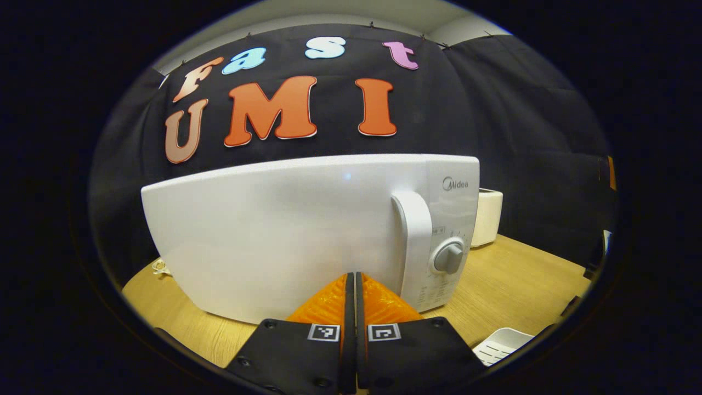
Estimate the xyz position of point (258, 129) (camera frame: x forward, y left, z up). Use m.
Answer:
(0.552, 0.347, 0.304)

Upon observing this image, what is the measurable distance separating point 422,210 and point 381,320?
90 millimetres

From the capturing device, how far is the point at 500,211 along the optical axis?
1.153 ft

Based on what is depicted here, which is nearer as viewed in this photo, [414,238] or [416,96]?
[414,238]

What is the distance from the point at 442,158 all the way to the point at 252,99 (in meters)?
0.74

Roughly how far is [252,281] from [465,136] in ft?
2.70

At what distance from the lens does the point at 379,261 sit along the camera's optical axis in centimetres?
14.9

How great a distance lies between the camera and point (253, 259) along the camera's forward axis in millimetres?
136

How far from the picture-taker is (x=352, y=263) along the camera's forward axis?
14.6 centimetres

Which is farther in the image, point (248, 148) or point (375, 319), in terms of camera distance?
point (248, 148)

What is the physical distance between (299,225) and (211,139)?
28.61 inches

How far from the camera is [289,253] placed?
0.452 feet

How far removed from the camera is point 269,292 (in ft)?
0.48

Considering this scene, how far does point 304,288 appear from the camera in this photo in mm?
148

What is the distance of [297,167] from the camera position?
123mm

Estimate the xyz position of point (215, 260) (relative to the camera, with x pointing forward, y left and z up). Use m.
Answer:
(0.131, 0.139, -0.070)

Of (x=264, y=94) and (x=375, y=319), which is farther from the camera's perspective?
(x=264, y=94)

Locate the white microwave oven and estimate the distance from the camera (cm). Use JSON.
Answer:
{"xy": [307, 230], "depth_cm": 13.5}
